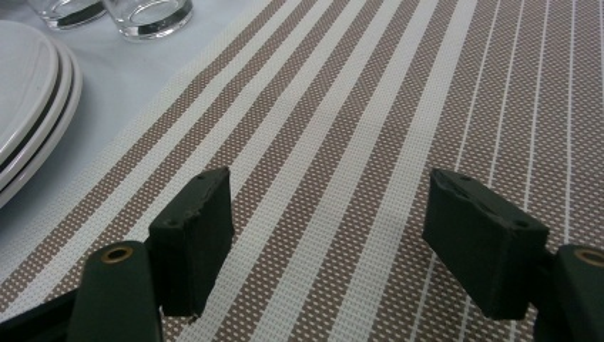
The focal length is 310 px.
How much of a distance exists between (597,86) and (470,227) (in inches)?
5.08

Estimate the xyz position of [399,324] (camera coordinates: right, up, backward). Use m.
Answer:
(0.031, -0.049, -0.097)

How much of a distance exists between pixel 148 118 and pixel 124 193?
0.048 meters

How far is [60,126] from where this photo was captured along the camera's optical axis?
0.480 ft

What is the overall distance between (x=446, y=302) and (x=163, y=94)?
0.571 feet

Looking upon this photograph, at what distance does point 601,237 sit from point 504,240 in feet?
0.238

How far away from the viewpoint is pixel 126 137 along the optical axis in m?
0.163

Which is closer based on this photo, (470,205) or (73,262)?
(470,205)

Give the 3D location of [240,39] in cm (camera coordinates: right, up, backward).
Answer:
(-4.0, 8.7, -20.4)

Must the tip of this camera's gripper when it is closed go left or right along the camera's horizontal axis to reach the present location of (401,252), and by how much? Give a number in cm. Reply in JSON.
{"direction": "right", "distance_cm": 2.7}

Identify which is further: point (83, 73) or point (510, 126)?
point (83, 73)

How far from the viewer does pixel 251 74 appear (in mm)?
180

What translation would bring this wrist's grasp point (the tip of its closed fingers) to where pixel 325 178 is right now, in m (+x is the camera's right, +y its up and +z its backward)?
(0.002, 0.005, -0.020)

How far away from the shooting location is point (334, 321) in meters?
0.100

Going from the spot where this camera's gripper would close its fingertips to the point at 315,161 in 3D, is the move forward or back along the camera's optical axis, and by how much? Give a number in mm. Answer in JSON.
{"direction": "forward", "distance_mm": 26}

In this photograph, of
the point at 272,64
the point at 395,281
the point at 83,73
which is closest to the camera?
the point at 395,281

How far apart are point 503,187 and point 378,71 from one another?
85 millimetres

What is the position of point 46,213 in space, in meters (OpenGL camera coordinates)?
(-0.117, -0.020, -0.141)

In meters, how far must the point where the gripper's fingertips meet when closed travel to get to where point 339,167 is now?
0.025

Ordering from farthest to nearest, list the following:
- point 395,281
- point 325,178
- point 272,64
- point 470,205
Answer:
point 272,64, point 325,178, point 395,281, point 470,205

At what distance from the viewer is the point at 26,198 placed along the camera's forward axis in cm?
14.7

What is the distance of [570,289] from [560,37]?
0.172 meters

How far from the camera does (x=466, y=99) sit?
14.8cm

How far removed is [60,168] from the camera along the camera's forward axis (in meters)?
0.156

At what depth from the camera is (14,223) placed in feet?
0.458

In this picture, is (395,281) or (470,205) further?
(395,281)

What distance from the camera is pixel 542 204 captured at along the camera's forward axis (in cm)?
11.3
